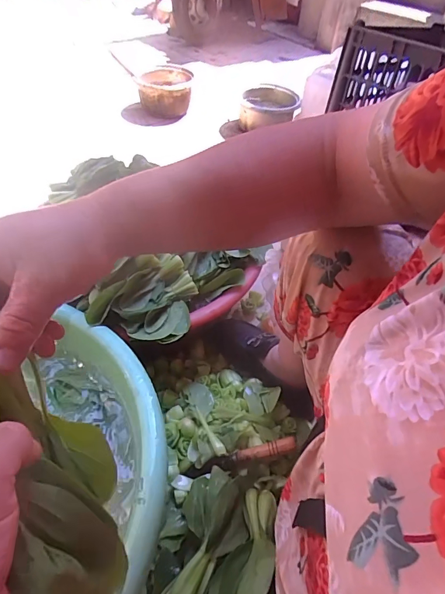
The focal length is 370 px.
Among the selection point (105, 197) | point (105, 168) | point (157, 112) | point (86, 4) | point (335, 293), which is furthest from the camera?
point (86, 4)

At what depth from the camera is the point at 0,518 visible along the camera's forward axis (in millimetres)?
168

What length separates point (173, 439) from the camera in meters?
0.643

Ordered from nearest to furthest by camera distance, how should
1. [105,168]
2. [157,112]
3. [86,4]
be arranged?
[105,168]
[157,112]
[86,4]

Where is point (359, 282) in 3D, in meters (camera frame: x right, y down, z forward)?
(0.128, -0.014, 0.350)

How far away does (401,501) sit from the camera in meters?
0.171

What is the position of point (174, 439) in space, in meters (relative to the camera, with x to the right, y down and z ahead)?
(-0.082, 0.245, 0.644)

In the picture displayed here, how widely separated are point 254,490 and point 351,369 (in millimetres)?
436

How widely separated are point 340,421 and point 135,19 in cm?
266.4

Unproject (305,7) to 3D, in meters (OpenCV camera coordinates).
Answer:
(0.516, -1.802, 2.332)

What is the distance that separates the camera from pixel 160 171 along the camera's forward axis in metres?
0.274

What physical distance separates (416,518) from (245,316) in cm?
73.2

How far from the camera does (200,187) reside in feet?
0.905

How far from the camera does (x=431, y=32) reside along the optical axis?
87.4cm

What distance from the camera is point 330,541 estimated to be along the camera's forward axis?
7.93 inches

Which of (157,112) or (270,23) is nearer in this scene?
(157,112)

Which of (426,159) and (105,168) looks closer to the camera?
(426,159)

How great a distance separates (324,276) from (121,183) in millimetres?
208

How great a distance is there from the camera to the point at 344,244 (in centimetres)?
34.9

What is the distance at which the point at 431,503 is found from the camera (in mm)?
162

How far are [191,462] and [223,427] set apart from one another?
7.9cm

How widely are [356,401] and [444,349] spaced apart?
0.191 feet

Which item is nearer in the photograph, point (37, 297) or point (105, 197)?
point (37, 297)
